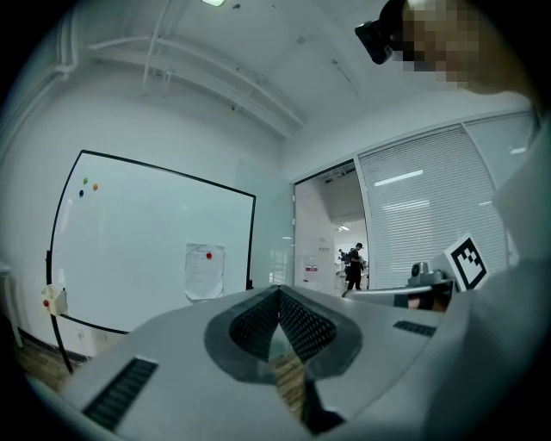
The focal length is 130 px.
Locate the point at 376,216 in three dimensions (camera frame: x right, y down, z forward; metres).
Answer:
(0.865, -0.034, 0.961)

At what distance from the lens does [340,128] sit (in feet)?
4.393

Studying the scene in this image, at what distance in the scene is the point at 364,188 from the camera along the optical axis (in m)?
1.067

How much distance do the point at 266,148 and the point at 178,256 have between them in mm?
1962

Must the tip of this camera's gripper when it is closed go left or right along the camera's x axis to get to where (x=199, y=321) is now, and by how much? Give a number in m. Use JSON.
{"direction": "left", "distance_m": 0.049}

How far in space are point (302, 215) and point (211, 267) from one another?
1.616 m

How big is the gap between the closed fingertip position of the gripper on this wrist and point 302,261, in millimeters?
1822

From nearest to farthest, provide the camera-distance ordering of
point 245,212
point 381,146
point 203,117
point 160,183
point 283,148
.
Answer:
point 160,183 → point 245,212 → point 381,146 → point 203,117 → point 283,148

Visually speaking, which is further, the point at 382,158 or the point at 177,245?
the point at 382,158

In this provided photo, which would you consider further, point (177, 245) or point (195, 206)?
point (195, 206)

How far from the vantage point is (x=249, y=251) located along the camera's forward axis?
2.582 ft

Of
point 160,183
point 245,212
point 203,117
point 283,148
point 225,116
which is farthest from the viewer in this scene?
point 283,148

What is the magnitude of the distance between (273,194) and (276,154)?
94.8 centimetres

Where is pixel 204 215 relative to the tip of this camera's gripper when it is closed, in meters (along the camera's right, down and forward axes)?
(-0.393, -0.079, 0.533)

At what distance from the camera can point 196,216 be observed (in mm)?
616

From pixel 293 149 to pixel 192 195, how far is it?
1772mm

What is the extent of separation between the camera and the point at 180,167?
3.433 feet

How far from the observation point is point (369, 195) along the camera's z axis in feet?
3.369

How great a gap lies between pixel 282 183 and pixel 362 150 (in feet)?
3.345

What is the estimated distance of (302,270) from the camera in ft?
5.601

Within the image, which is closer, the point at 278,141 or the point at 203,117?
the point at 203,117

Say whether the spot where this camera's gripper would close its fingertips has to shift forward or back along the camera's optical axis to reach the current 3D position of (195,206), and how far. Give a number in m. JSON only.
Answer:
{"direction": "forward", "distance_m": 0.509}

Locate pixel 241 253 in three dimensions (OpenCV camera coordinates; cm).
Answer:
(-20.9, 19.8, 74.9)

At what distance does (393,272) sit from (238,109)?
110.49 inches

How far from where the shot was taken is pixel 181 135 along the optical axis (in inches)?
42.04

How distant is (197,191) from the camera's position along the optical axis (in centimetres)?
63.3

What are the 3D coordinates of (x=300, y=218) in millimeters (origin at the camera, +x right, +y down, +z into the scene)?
(375, -34, 1971)
